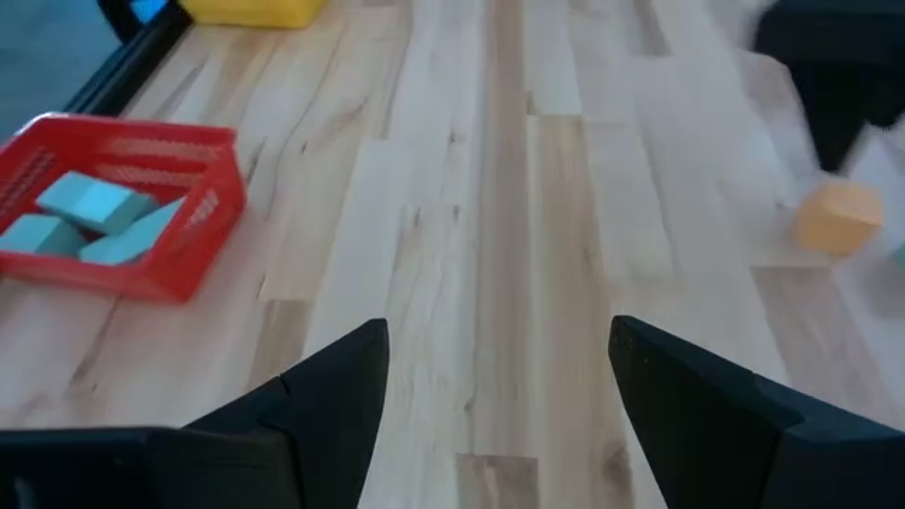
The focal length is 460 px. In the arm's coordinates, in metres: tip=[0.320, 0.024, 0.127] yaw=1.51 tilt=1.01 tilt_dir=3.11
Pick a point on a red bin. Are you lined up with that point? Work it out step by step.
Red bin: pixel (171, 160)
Going straight down, the gripper lands at: (495, 477)
Offset right in the picture ≈ -0.214 m
Offset up in the picture ≈ 0.197 m
Picture right, in the arm's axes = (cos(yaw), sin(yaw)) = (cos(1.51), sin(1.51)) = (0.061, 0.998)
Picture up, in the arm's axes = (-sin(yaw), cos(yaw)) = (-0.998, 0.061)
Move = offset right · picture right + offset up · picture up = -0.214 · (0.061, 0.998) + 0.197 · (-0.998, 0.061) = (-0.210, -0.202) m
Target = tip + move = (0.320, 0.024) + (-0.210, -0.202) = (0.110, -0.178) m
Distance to move = √((-0.210)² + (-0.202)²) = 0.291 m
Lined up (within 0.02 m)? 0.291 ≥ 0.02, so no
